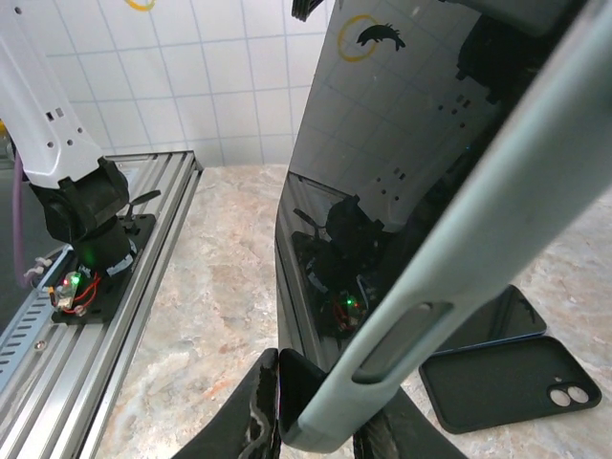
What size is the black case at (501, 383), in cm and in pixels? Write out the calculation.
Actual span ~ 15.0 cm
Edges: (430, 398), (582, 368)
Span in pixels = sqrt((582 - 430)**2 + (398 - 368)**2) = 155 px
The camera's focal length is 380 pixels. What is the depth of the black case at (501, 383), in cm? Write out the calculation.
Depth = focal length * actual span / span in pixels = 380 * 15.0 / 155 = 36.8 cm
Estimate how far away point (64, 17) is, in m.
0.590
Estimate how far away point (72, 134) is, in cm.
38.3
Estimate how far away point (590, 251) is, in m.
0.486
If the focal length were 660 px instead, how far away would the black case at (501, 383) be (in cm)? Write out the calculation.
Depth = focal length * actual span / span in pixels = 660 * 15.0 / 155 = 63.9 cm
